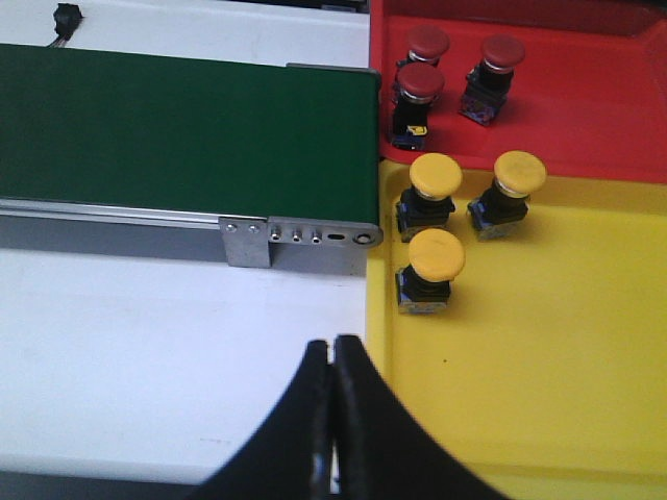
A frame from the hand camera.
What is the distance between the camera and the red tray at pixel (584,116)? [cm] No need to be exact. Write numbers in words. Fifty-one centimetres
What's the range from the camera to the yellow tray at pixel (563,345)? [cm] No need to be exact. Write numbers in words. Thirty-eight centimetres
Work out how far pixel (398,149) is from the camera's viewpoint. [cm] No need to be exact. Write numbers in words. Forty-six centimetres
